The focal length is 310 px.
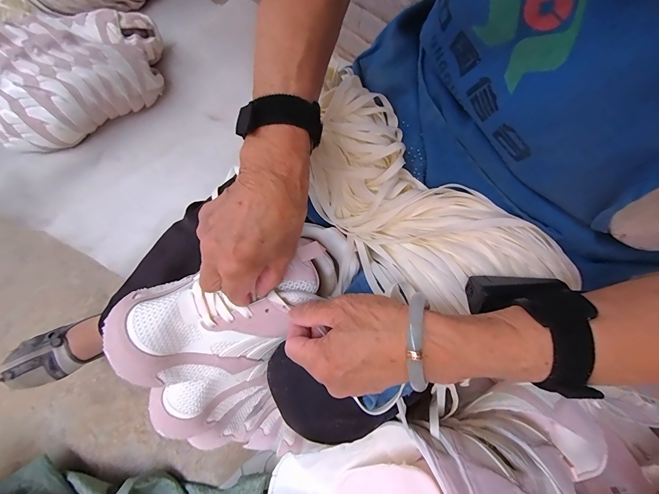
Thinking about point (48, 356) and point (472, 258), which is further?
point (48, 356)

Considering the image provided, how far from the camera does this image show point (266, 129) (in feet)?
0.721

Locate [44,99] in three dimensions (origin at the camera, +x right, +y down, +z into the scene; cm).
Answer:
(-61.2, -31.7, 67.1)

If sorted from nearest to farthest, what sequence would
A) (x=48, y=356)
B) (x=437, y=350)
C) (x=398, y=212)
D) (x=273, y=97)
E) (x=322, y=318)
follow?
1. (x=437, y=350)
2. (x=273, y=97)
3. (x=322, y=318)
4. (x=398, y=212)
5. (x=48, y=356)

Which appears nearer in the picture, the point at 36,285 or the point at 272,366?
the point at 272,366

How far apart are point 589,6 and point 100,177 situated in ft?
2.998

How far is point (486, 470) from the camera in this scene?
27.4 cm

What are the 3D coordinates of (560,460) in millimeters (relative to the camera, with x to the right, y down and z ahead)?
(256, 237, 347)

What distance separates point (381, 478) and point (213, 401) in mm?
197

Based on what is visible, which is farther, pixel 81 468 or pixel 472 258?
pixel 81 468

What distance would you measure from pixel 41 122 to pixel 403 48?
30.95 inches

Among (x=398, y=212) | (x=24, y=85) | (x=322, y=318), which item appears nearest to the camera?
(x=322, y=318)

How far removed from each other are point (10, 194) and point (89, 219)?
17.2 cm

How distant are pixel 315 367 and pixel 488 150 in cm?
22.5

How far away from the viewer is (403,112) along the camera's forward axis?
0.330 meters

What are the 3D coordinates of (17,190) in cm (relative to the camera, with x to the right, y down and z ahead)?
(-71.7, -13.1, 71.8)

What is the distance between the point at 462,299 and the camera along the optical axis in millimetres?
274

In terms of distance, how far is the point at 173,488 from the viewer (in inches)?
22.25

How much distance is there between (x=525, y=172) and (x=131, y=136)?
0.865 m

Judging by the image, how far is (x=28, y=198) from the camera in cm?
71.4

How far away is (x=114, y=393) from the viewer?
624 mm

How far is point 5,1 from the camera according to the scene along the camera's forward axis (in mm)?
930

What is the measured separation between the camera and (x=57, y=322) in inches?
26.39
